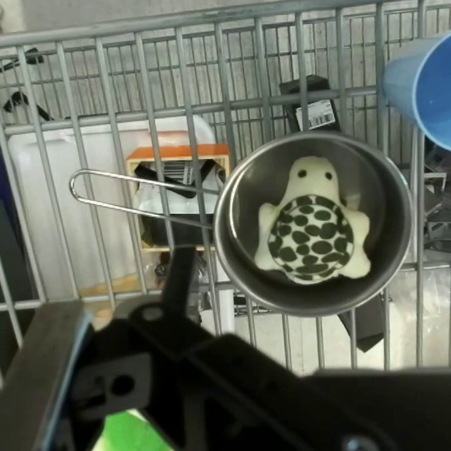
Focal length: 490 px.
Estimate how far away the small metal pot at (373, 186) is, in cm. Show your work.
Physical span ~ 9.9 cm
Opposite edges: (215, 223), (411, 223)
Apparent span = 411 - 215 = 196 px
Depth = focal length * physical span / apparent span = 490 * 9.9 / 196 = 24.8 cm
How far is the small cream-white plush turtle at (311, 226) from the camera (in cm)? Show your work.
Physical span ~ 7.1 cm
Opposite edges: (310, 156), (312, 283)
Apparent span = sqrt((312 - 310)**2 + (283 - 156)**2) = 127 px
Depth = focal length * physical span / apparent span = 490 * 7.1 / 127 = 27.4 cm
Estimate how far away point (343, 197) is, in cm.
27.4
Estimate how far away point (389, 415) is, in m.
0.083
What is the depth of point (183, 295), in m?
0.126
